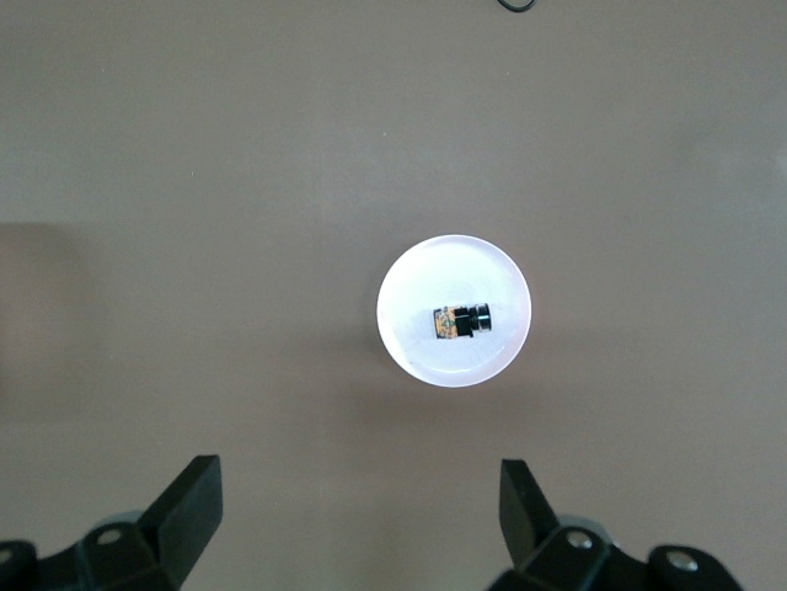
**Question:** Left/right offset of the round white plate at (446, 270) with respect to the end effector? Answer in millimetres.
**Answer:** right by 76 millimetres

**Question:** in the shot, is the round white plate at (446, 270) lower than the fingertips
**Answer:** no

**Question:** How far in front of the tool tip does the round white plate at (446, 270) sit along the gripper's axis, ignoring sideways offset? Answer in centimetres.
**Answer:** 42.3 centimetres

